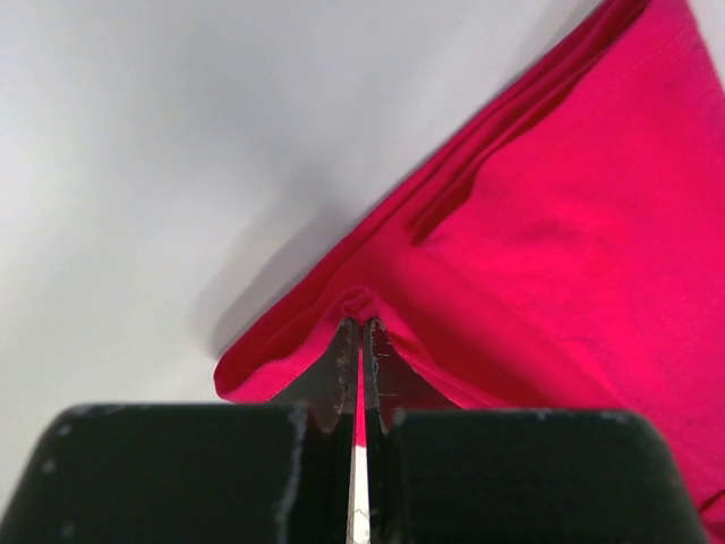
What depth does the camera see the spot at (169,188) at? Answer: 15.0 centimetres
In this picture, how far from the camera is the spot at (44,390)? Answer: 19.2 centimetres
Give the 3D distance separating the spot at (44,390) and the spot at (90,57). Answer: 14.7 centimetres
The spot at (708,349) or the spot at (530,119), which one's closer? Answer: the spot at (530,119)
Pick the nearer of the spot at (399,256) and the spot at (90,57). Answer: the spot at (90,57)
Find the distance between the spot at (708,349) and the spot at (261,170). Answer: 25.4 centimetres
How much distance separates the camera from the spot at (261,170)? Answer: 15.1 centimetres
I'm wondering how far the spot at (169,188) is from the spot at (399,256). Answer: 8.6 centimetres
